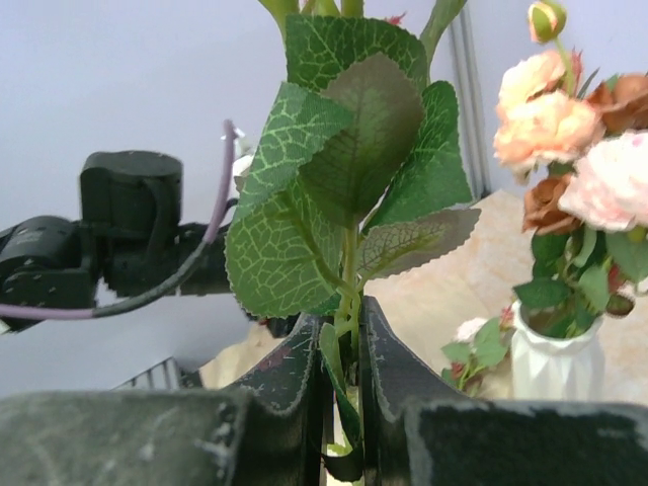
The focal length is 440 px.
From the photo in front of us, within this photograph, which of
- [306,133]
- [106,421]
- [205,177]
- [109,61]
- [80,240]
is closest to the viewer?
[106,421]

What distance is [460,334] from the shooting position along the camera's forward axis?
0.598m

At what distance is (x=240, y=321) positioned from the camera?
34.03 inches

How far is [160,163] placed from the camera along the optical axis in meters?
0.347

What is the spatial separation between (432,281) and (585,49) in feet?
1.390

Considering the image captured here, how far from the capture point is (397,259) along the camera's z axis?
109 mm

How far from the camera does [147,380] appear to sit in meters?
0.806

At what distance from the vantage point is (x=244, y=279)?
99 mm

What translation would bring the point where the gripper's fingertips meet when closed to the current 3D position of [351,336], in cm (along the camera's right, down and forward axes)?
(0.0, 0.4, -3.0)

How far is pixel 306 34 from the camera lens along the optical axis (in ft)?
0.283

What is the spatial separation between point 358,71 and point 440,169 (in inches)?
1.08

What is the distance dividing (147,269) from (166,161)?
87 millimetres

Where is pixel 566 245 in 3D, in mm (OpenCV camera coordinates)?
(178, 2, 307)

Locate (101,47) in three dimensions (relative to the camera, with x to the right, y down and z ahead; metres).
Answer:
(-0.286, -0.253, 0.587)

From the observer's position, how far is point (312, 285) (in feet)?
0.342

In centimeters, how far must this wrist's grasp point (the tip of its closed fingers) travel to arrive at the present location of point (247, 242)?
6.2

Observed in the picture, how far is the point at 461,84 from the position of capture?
0.817 m

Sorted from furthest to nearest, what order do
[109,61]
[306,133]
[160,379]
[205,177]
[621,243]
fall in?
[160,379], [205,177], [109,61], [621,243], [306,133]

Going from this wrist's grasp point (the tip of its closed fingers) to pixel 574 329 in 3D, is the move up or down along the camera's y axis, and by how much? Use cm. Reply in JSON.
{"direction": "down", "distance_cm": 4.6}

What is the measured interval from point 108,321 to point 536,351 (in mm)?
674

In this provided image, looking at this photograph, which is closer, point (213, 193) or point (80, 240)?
point (80, 240)

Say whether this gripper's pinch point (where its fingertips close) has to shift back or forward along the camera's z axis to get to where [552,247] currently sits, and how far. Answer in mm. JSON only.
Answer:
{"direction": "forward", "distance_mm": 166}

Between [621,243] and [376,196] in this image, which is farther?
[621,243]

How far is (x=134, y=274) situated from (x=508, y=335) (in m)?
0.452

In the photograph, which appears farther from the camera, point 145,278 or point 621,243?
point 145,278

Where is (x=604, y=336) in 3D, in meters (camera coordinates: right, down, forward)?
(0.389, 0.130, 0.572)
